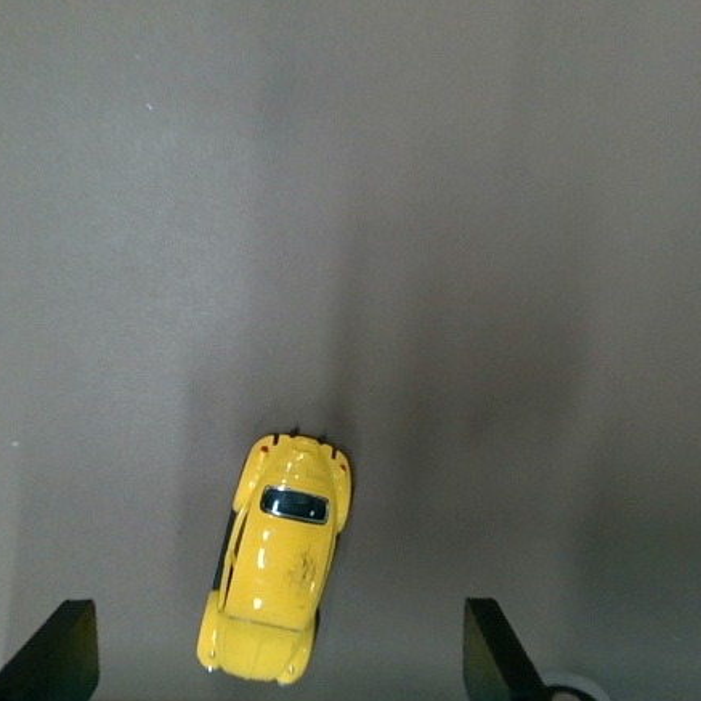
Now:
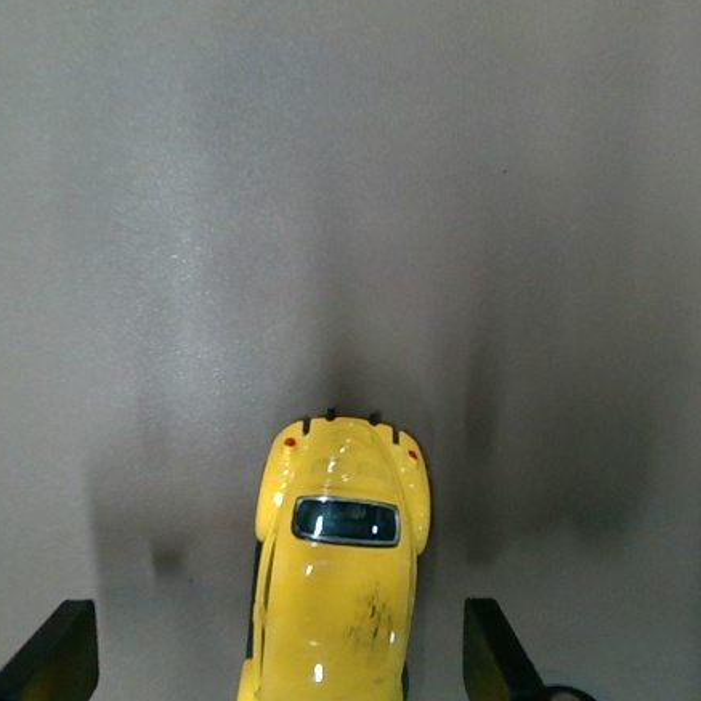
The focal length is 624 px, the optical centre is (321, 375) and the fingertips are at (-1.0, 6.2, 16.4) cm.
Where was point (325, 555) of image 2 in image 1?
[277, 524]
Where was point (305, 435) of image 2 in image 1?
[274, 445]
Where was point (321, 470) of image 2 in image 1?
[282, 470]
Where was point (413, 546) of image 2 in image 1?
[334, 526]
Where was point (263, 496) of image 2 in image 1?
[242, 482]
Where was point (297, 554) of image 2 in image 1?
[260, 522]
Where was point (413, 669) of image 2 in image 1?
[324, 611]
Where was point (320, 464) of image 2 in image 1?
[282, 466]
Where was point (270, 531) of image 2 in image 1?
[244, 505]
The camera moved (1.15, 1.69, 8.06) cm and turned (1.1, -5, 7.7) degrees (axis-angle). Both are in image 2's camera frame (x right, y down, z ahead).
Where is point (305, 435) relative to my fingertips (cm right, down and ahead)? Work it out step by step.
In image 1: (274, 445)
Lens distortion: small
Without the rotation = (274, 445) rotated by (-1.1, 5, -7.7) degrees = (339, 459)
Disparity in x = 339 - 305 = 34 px
Pixels from centre = 339 - 321 = 18 px
Depth = (focal length * move right - pixels from centre * move ahead) / disparity = (624 * 1.15 - 18 * 8.06) / 34 = (717.6 - 145.08) / 34 = 572.52 / 34 = 16.8 cm
Right of the camera = (x - centre x) * depth / focal length = (305 - 321) * 16.8 / 624 = -0.4 cm
Down from the camera = (y - centre y) * depth / focal length = (435 - 375) * 16.8 / 624 = 1.6 cm
Offset = (right, down, depth) - fingertips = (-0.4, 1.6, 16.8) - (-1.0, 6.2, 16.4) = (0.6, -4.6, 0.4) cm
Between the fingers? no
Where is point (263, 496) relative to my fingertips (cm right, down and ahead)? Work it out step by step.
In image 1: (242, 482)
Lens distortion: small
Without the rotation = (242, 482) rotated by (-1.1, 5, -7.7) degrees = (312, 500)
Disparity in x = 312 - 263 = 49 px
Pixels from centre = 312 - 321 = -9 px
Depth = (focal length * move right - pixels from centre * move ahead) / disparity = (624 * 1.15 - (-9) * 8.06) / 49 = (717.6 - (-72.54)) / 49 = 790.14 / 49 = 16.1 cm
Right of the camera = (x - centre x) * depth / focal length = (263 - 321) * 16.1 / 624 = -1.5 cm
Down from the camera = (y - centre y) * depth / focal length = (496 - 375) * 16.1 / 624 = 3.1 cm
Offset = (right, down, depth) - fingertips = (-1.5, 3.1, 16.1) - (-1.0, 6.2, 16.4) = (-0.5, -3.1, -0.3) cm
Between the fingers? no
